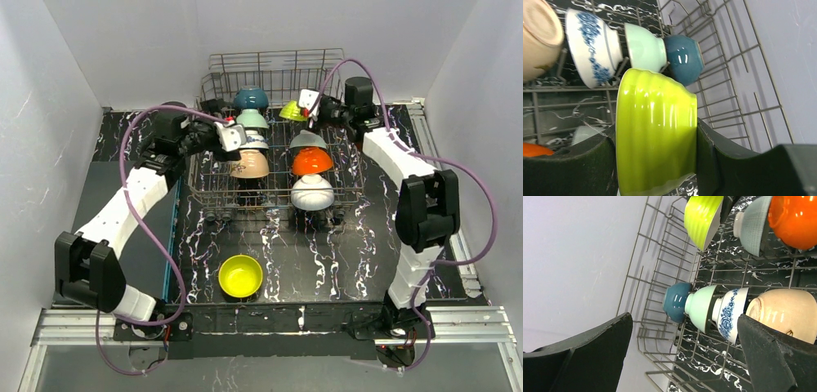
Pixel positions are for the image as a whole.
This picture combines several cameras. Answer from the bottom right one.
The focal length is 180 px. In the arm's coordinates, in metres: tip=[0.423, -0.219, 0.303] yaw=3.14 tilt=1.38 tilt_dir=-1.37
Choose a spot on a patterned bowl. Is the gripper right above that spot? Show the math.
Patterned bowl: at (729, 314)
Spot straight below the gripper: (795, 347)
Offset right in the picture ≈ -0.060 m
Offset up in the picture ≈ 0.052 m
Picture right, in the arm's axes = (cos(yaw), sin(yaw)) = (cos(3.14), sin(3.14)) = (-1.000, 0.002)
Picture up, in the arm's axes = (-sin(yaw), cos(yaw)) = (-0.002, -1.000)
Move = offset right × picture right + offset up × picture up = -0.060 × (-1.000, 0.002) + 0.052 × (-0.002, -1.000) = (0.060, -0.052) m
Goal = tip + move = (0.423, -0.219) + (0.060, -0.052) = (0.483, -0.271) m
Distance to move = √(0.060² + (-0.052)²) = 0.079 m
Lined up (within 0.02 m)? 0.079 ≥ 0.02, so no
